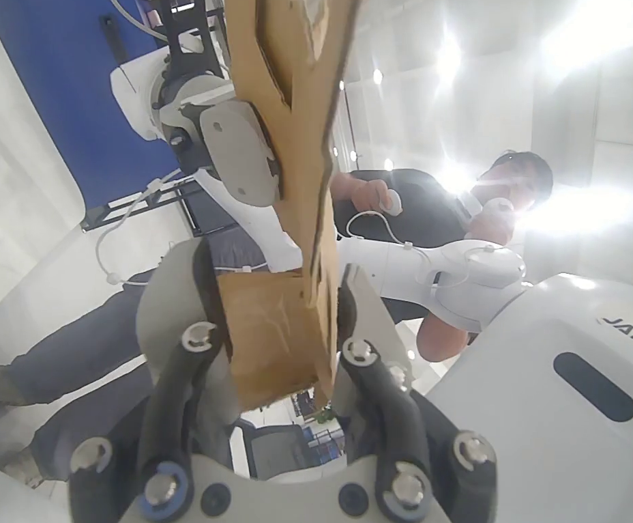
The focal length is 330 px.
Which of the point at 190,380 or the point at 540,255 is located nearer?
the point at 190,380

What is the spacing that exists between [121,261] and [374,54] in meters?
6.263

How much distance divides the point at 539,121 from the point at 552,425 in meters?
5.937

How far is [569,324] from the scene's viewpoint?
0.311 m

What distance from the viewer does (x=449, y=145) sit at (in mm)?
6135

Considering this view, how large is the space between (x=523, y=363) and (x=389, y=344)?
11.66 inches

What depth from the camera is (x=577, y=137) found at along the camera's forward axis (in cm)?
461.1

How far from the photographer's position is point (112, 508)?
56mm

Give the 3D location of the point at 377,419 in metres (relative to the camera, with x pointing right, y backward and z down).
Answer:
(0.014, -0.074, 0.036)

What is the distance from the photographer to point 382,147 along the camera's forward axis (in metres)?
7.241

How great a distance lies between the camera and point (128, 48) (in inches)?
19.69

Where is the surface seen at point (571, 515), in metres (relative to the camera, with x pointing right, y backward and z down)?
(0.197, -0.238, 0.194)

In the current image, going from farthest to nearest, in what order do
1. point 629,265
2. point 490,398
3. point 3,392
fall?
point 629,265 > point 3,392 > point 490,398

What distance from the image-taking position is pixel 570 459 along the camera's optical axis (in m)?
0.258

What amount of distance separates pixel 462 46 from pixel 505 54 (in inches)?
27.46

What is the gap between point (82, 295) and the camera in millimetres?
1491

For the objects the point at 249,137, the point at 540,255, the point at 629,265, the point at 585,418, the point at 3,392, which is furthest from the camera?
the point at 540,255

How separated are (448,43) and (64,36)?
627.0 cm

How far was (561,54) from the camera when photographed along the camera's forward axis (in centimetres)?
430.6

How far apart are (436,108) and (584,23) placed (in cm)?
234.1

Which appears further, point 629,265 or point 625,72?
point 629,265

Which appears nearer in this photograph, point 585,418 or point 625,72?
point 585,418

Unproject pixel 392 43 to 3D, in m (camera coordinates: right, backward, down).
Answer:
(1.373, -6.007, -3.936)
